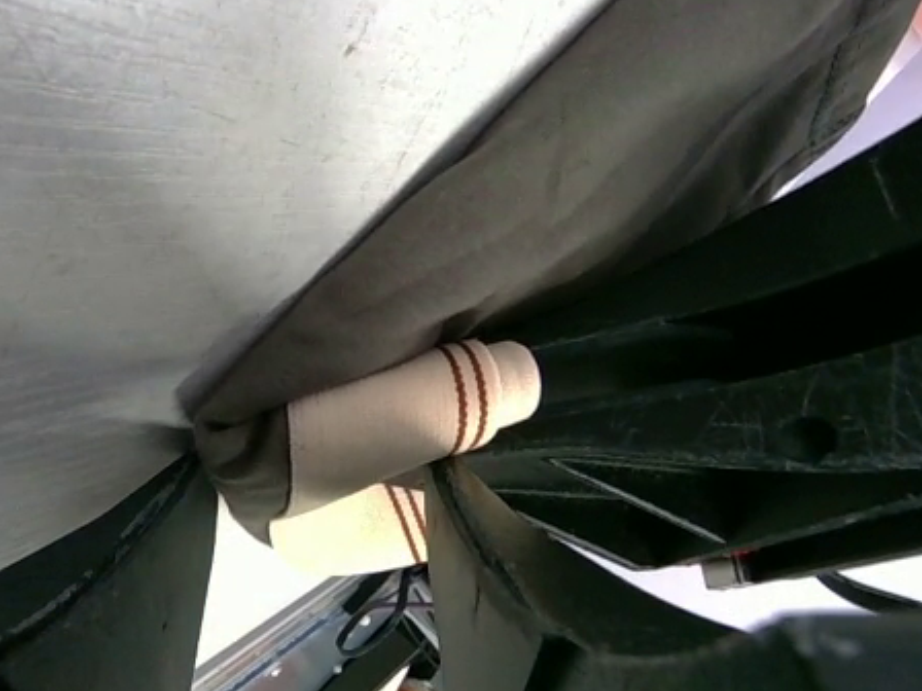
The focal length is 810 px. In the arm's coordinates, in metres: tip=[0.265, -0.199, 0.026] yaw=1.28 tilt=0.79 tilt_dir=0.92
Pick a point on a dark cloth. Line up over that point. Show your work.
Dark cloth: at (737, 58)
Spot straight below the gripper: (263, 404)
Offset right in the image ≈ 0.099 m
Offset up in the image ≈ 0.035 m
Image right, in the arm's axes = (cos(yaw), sin(yaw)) = (cos(1.28), sin(1.28)) = (0.287, 0.958)
Image up, in the arm's axes = (-sin(yaw), cos(yaw)) = (-0.958, 0.287)
Move = offset right × image right + offset up × image up = 0.099 × (0.287, 0.958) + 0.035 × (-0.958, 0.287) = (-0.005, 0.105) m
Goal = tip + move = (0.265, -0.199) + (-0.005, 0.105) = (0.260, -0.094) m
Length of the move = √((-0.005)² + 0.105²) = 0.105 m
Lined up to begin with (within 0.02 m)? 0.105 ≥ 0.02, so no
